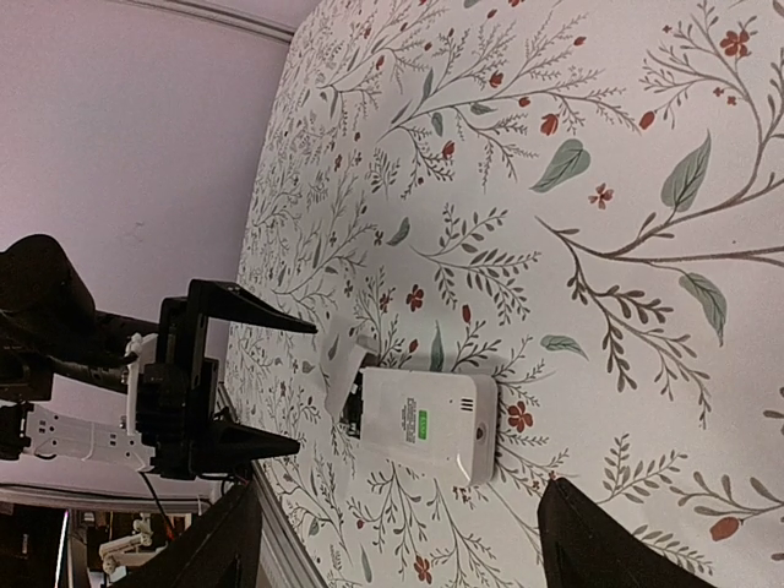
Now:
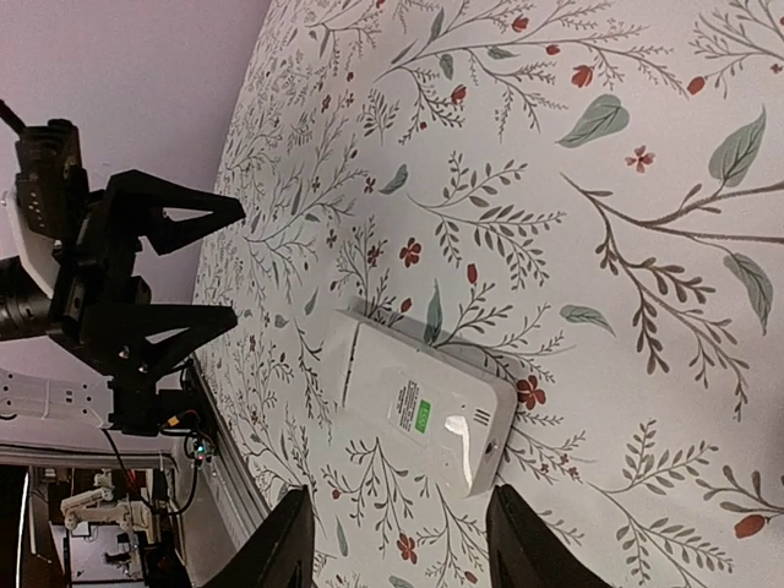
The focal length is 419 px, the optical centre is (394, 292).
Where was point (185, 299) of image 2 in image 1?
[220, 350]
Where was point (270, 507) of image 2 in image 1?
[302, 541]
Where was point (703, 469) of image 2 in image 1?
[675, 477]
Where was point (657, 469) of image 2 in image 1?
[633, 479]
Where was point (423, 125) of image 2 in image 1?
[420, 180]
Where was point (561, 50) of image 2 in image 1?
[531, 102]
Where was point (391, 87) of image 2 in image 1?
[392, 146]
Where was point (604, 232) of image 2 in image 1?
[574, 266]
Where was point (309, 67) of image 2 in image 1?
[322, 128]
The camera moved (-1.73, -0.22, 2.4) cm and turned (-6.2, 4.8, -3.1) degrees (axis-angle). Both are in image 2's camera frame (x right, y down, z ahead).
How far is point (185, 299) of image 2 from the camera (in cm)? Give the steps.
Match in image 1: (220, 350)
Lens distortion: too large to triangulate
Depth ≈ 73.8 cm
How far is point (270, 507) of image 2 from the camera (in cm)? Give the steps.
Match in image 1: (302, 541)
Lens distortion: too large to triangulate
Depth ≈ 35.8 cm
